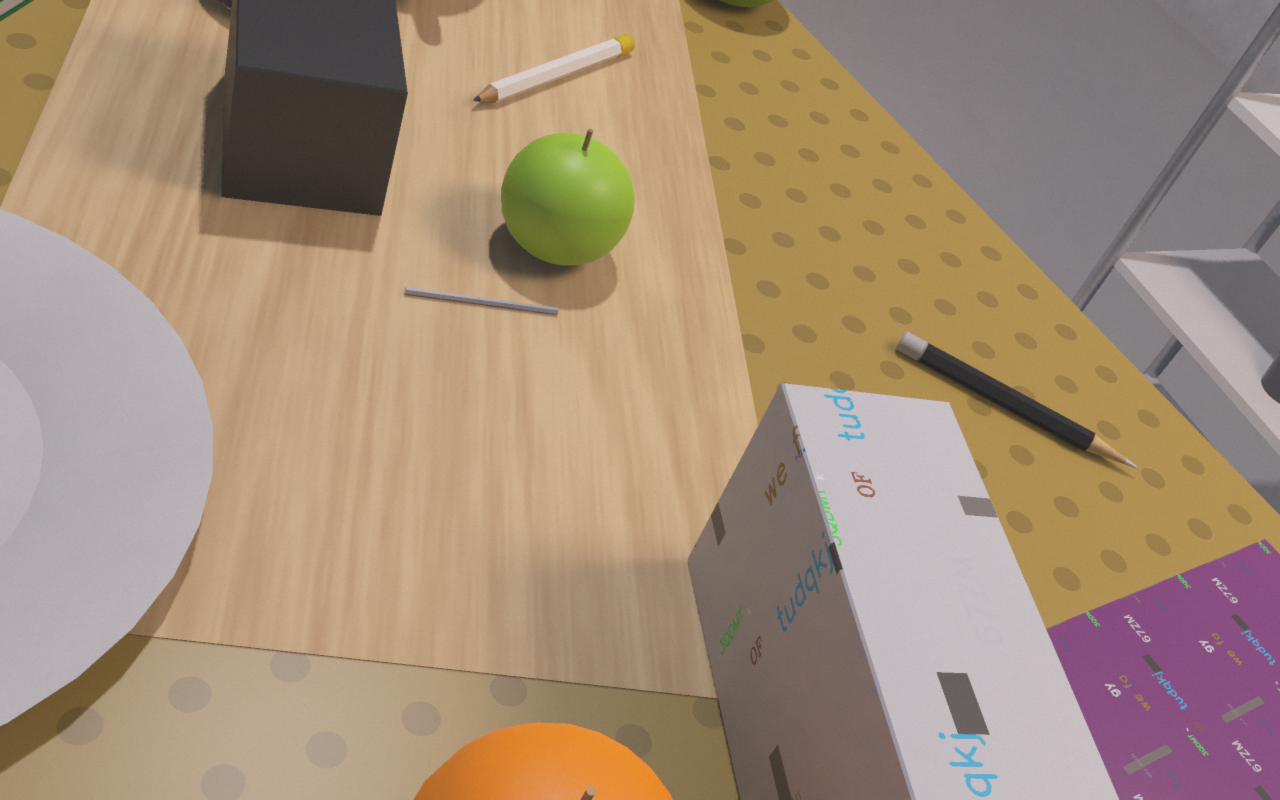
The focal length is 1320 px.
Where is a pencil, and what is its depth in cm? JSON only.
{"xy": [1007, 397], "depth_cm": 62.7}
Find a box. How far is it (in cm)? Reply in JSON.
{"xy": [312, 103], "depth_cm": 54.2}
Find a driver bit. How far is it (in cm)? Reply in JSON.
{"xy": [481, 301], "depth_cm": 56.8}
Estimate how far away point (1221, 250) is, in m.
1.616
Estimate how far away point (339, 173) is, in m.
0.569
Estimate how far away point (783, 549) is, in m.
0.424
